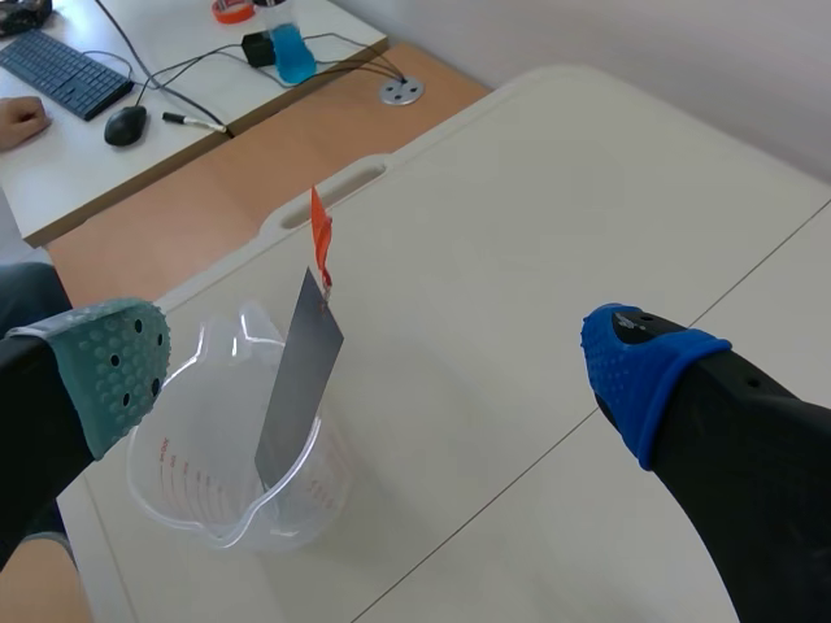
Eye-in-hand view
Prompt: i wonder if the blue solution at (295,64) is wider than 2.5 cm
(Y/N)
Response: Y.

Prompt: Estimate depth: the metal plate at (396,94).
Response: 84.0 cm.

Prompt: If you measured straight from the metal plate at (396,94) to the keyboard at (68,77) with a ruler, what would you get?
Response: 65.5 cm.

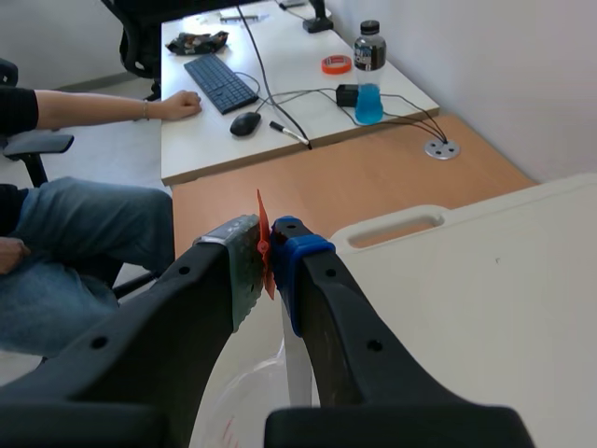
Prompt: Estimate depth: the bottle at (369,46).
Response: 75.1 cm.

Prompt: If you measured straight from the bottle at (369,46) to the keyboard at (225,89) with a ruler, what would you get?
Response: 48.0 cm.

